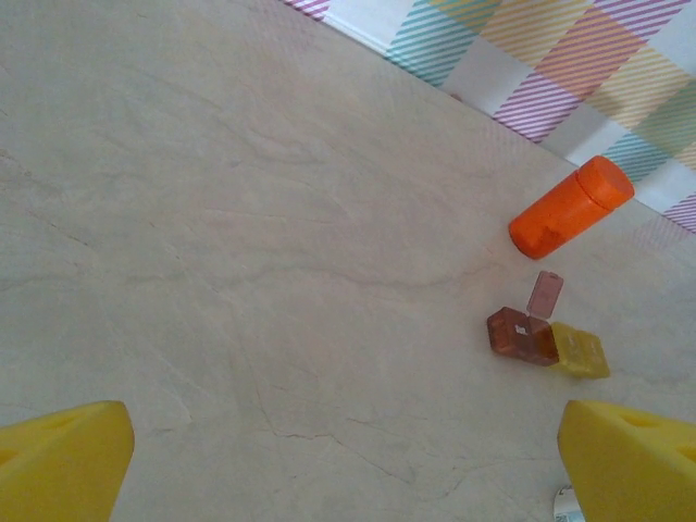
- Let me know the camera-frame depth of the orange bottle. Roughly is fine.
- approximately 38 centimeters
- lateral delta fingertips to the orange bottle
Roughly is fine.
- right 23 centimeters
